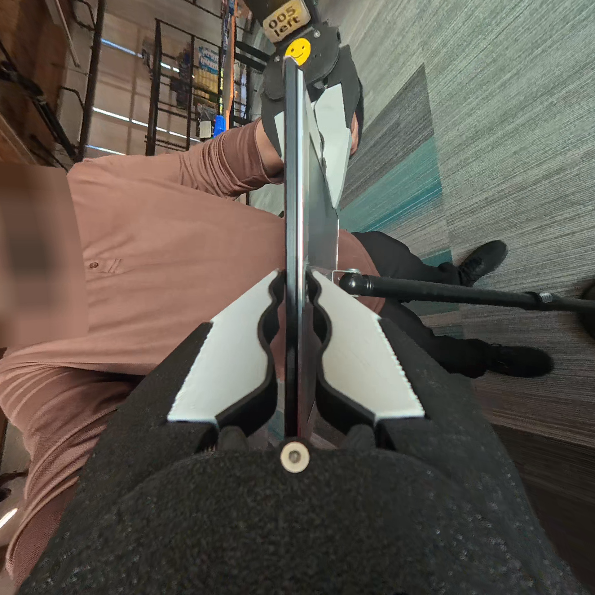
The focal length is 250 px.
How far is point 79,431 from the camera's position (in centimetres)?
28.6

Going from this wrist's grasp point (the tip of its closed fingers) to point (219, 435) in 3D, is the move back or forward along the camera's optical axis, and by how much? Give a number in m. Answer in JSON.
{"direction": "back", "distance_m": 0.092}

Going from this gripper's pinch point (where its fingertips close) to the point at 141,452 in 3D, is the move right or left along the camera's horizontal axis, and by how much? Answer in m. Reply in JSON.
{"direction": "left", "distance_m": 0.034}

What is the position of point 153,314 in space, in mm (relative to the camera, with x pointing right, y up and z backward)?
(-231, -27, -401)

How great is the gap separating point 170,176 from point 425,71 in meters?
1.667

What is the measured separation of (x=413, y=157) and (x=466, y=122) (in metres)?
0.286

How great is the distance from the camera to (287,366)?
15.2cm

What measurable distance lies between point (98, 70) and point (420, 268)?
6.924 m

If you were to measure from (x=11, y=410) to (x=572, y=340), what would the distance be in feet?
4.450

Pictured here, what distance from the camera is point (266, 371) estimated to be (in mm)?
75

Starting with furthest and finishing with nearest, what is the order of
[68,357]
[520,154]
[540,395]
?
[520,154] > [540,395] > [68,357]

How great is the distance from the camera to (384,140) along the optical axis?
1626 millimetres

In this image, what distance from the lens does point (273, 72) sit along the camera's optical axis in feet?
0.768

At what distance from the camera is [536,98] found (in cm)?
92.2

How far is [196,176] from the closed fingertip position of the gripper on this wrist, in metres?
0.380

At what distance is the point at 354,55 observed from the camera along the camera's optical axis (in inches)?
76.73

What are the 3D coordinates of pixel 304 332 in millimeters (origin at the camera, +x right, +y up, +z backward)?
(4, -21, -153)

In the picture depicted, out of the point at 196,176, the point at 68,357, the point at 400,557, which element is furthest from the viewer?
the point at 196,176

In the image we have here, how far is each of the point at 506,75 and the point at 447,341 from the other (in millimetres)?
1112

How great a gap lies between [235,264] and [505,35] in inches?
59.70

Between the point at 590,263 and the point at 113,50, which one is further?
the point at 113,50

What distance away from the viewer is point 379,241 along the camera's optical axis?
714 millimetres

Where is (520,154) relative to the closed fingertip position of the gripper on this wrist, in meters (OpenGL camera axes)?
(0.857, 0.533, -0.805)

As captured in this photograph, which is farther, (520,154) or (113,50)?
(113,50)

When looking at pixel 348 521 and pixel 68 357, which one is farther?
pixel 68 357

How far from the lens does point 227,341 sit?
8.6 cm

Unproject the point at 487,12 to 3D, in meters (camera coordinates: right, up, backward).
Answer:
(0.828, 1.247, -1.091)
